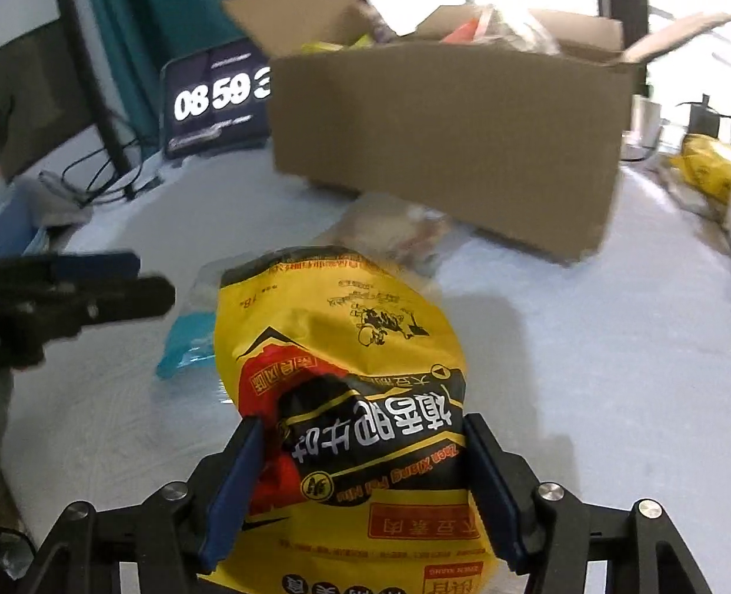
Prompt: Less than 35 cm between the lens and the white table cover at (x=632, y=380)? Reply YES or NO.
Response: YES

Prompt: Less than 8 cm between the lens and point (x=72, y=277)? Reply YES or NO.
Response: NO

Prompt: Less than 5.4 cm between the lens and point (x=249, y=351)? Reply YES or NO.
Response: NO

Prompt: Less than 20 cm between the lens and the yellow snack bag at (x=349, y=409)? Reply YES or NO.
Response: YES

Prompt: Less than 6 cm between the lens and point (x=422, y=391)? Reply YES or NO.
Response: NO

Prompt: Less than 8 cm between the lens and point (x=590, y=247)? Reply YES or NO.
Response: NO

